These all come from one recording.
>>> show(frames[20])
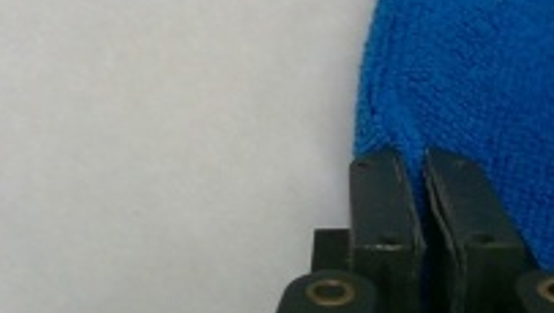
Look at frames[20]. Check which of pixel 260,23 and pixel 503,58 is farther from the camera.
Looks like pixel 260,23.
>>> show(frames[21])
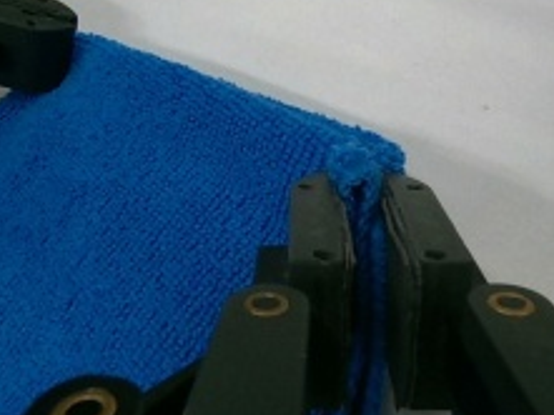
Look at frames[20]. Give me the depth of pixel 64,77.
5.7 in.
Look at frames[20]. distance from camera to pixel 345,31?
5.6 in from the camera.
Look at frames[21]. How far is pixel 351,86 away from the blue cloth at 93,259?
Approximately 3.0 in.
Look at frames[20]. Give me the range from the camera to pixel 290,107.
I'd say 5.3 in.
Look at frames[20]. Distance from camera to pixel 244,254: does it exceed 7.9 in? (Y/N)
N
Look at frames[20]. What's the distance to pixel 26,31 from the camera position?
About 5.9 in from the camera.
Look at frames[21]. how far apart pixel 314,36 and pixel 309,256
The distance is about 3.8 in.
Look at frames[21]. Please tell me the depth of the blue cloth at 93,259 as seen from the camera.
4.9 in.
